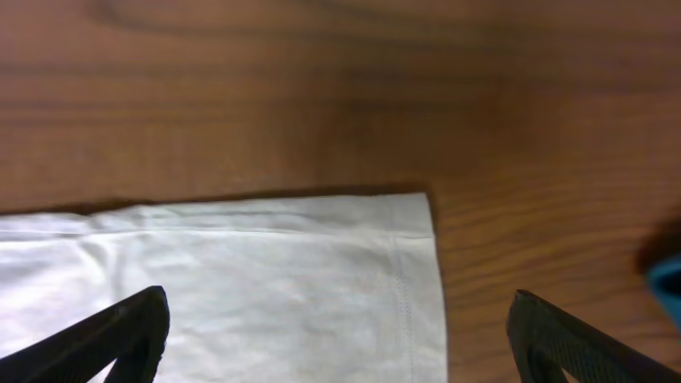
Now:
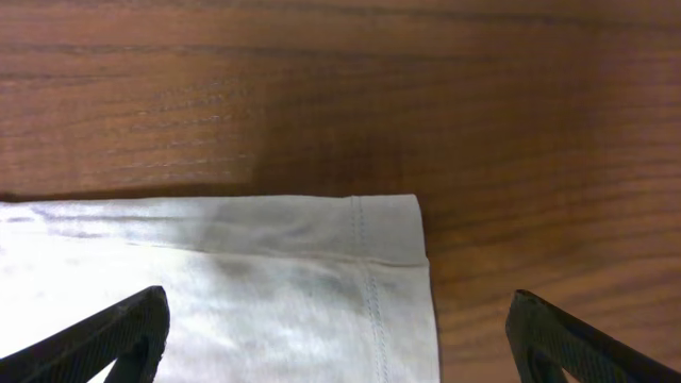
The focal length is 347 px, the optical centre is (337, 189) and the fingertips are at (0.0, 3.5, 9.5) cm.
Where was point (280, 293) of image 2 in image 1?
[336, 262]
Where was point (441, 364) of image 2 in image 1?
[446, 310]
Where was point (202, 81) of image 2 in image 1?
[278, 123]
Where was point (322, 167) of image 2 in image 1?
[360, 175]
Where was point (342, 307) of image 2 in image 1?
[377, 271]
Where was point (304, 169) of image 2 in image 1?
[348, 177]
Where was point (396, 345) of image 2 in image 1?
[415, 296]
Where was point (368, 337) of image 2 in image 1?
[396, 291]
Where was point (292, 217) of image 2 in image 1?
[341, 210]
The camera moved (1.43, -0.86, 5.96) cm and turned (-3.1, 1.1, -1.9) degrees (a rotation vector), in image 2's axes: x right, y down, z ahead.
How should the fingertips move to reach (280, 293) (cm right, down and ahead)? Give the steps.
Same point in image 1: (336, 262)
Lens distortion: small
Corrected for the turn = (336, 262) rotated by (3.1, -1.1, 1.9) degrees = (327, 242)
Disparity in y = 242 − 293 = -51 px
Pixels from centre = 242 − 189 = 53 px
Depth = (focal length × move down − pixels from centre × move ahead) ÷ disparity = (347 × (-0.86) − 53 × 5.96) ÷ (-51) = (-298.42 − 315.88) ÷ (-51) = -614.3 ÷ (-51) = 12.0 cm
Right of the camera = (x − centre x) × depth ÷ focal length = (280 − 337) × 12.0 ÷ 347 = -2.0 cm
Down from the camera = (y − centre y) × depth ÷ focal length = (293 − 189) × 12.0 ÷ 347 = 3.6 cm
From the fingertips = (right, down, depth) − fingertips = (-2.0, 3.6, 12.0) − (0.0, 3.5, 9.5) = (-2.0, 0.1, 2.5) cm
Would the fingertips close on that exact spot? no
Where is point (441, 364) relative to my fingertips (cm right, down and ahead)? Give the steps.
Same point in image 1: (446, 310)
Lens distortion: small
Corrected for the turn = (446, 310) rotated by (3.1, -1.1, 1.9) degrees = (433, 292)
Disparity in y = 292 − 364 = -72 px
Pixels from centre = 292 − 189 = 103 px
Depth = (focal length × move down − pixels from centre × move ahead) ÷ disparity = (347 × (-0.86) − 103 × 5.96) ÷ (-72) = (-298.42 − 613.88) ÷ (-72) = -912.3 ÷ (-72) = 12.7 cm
Right of the camera = (x − centre x) × depth ÷ focal length = (441 − 337) × 12.7 ÷ 347 = 3.8 cm
Down from the camera = (y − centre y) × depth ÷ focal length = (364 − 189) × 12.7 ÷ 347 = 6.4 cm
From the fingertips = (right, down, depth) − fingertips = (3.8, 6.4, 12.7) − (0.0, 3.5, 9.5) = (3.8, 2.9, 3.2) cm
Would the fingertips close on that exact spot? no
